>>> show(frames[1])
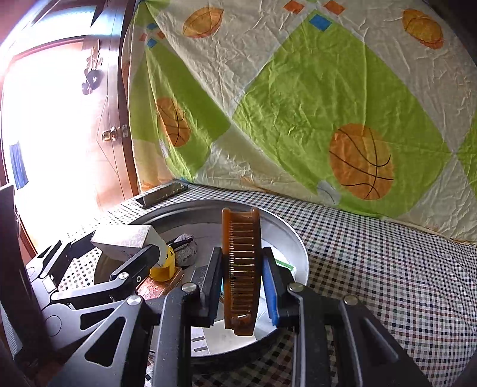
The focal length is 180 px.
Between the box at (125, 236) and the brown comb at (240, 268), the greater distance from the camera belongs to the box.
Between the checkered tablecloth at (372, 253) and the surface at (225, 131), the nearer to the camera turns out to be the checkered tablecloth at (372, 253).
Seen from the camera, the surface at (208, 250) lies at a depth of 291mm.
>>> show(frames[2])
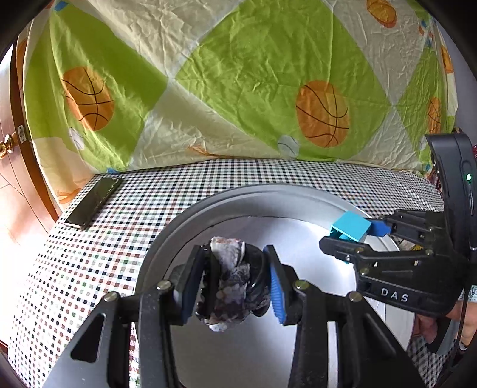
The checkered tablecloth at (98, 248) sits 216mm from the camera.
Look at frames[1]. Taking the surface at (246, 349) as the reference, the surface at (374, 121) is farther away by 150mm.
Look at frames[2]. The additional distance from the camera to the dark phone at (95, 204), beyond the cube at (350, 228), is 143mm.
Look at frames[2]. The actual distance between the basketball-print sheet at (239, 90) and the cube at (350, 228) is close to 298mm.
